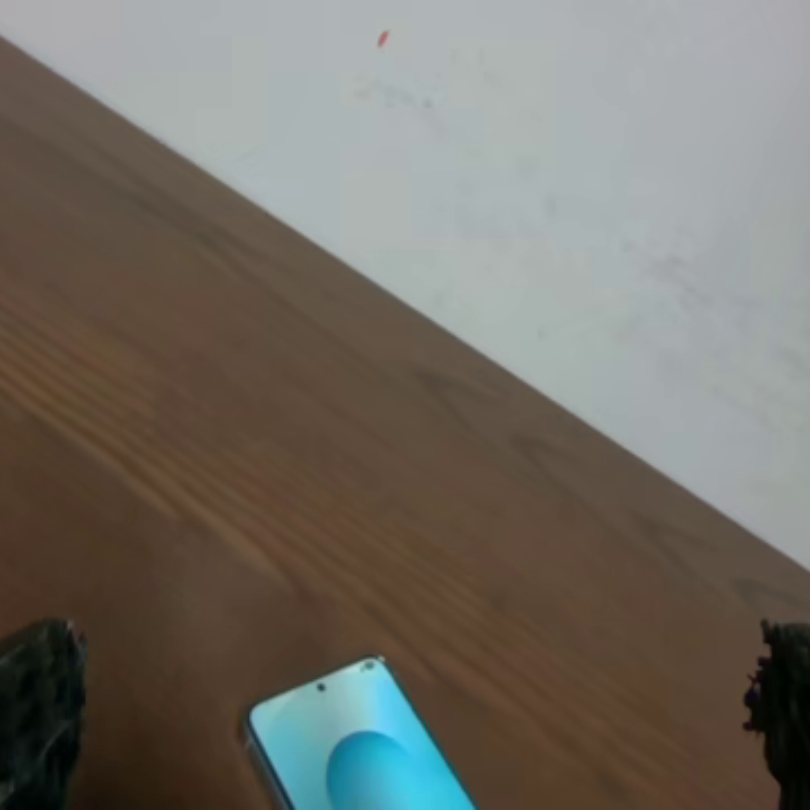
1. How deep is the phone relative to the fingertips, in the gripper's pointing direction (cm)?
11.1 centimetres.
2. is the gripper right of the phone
Yes.
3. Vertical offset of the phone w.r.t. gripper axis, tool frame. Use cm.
Down: 15.0 centimetres.
